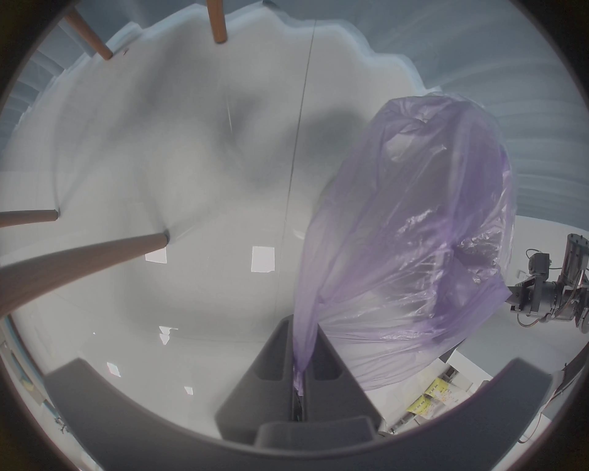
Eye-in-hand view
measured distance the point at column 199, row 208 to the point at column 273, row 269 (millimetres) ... 170
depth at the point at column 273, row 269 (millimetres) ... 295
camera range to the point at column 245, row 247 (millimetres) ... 275
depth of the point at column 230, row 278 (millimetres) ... 277
